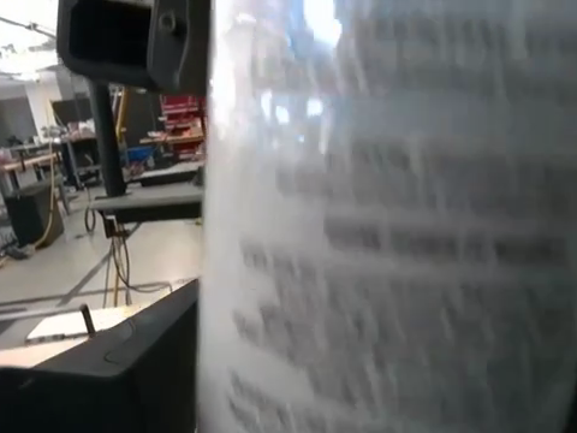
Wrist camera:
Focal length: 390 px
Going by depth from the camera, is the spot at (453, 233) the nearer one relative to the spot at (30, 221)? Yes
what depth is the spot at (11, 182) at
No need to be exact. Approximately 4.1 m
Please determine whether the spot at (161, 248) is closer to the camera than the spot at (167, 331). No
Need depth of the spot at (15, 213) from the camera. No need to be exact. Approximately 3.6 m
